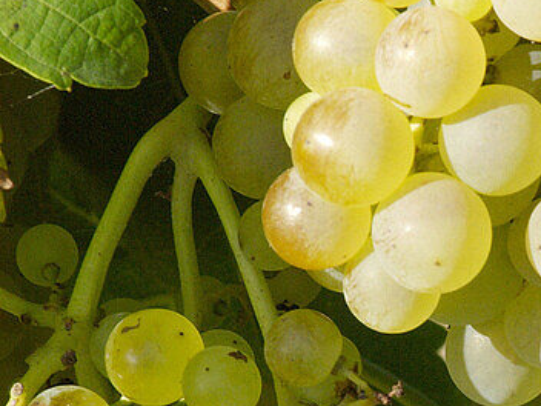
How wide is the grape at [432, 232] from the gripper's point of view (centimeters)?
Probably around 1.5 cm.
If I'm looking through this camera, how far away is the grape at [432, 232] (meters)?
I'd say 0.282 m.
